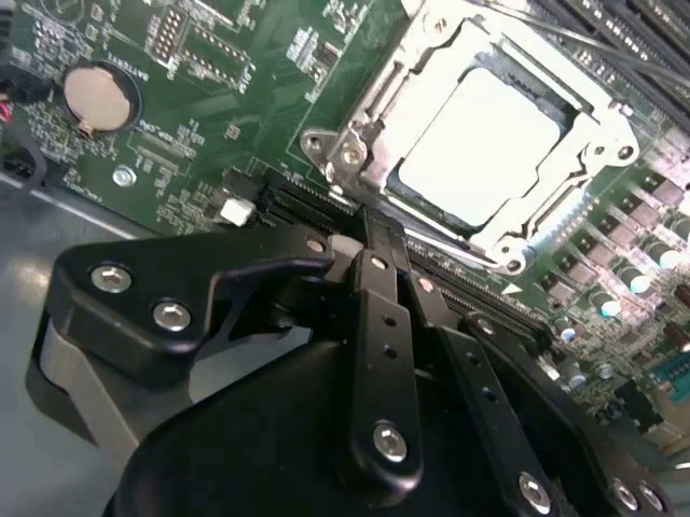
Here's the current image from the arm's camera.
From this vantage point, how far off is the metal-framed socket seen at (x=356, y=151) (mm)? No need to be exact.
Roughly 145 mm
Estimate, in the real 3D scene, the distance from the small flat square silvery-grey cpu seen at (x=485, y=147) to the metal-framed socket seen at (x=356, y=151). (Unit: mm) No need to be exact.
Roughly 43 mm
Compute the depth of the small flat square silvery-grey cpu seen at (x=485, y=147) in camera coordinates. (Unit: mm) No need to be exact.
Roughly 142 mm
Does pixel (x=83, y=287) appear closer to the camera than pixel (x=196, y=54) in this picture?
Yep
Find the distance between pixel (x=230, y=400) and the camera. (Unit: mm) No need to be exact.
Roughly 68 mm
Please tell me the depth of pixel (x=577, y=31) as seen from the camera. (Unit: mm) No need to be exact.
Roughly 129 mm
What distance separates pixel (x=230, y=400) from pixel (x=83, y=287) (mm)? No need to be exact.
Roughly 30 mm
